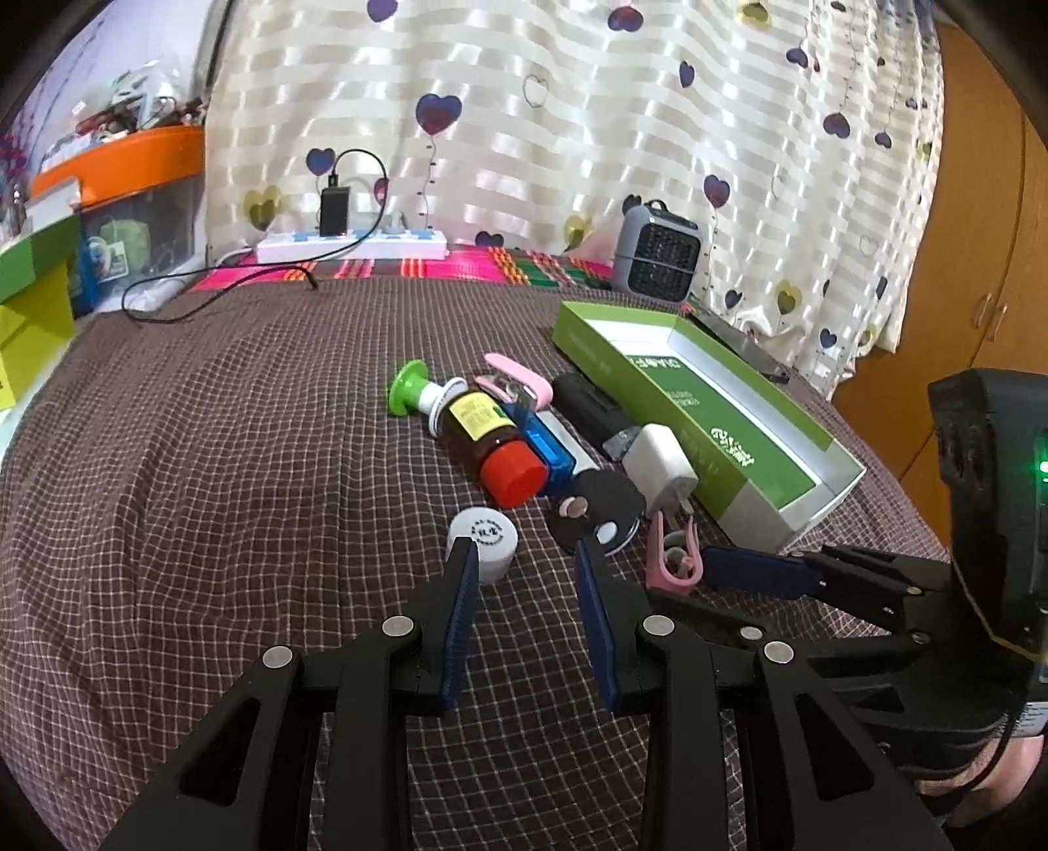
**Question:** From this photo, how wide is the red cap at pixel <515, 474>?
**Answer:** 2.6 centimeters

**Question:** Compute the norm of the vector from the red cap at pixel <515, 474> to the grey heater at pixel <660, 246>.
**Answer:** 42.2 centimeters

